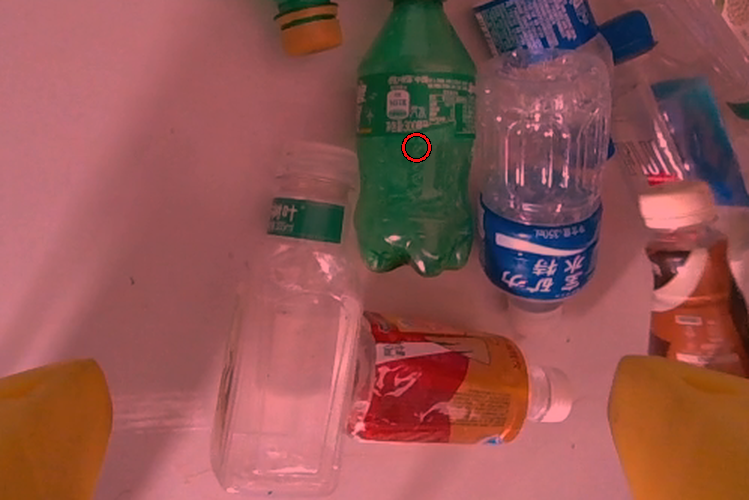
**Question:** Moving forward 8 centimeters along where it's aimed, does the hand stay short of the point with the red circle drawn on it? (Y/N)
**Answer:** Y.

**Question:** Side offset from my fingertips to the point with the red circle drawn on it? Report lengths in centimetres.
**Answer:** 2.9 centimeters right.

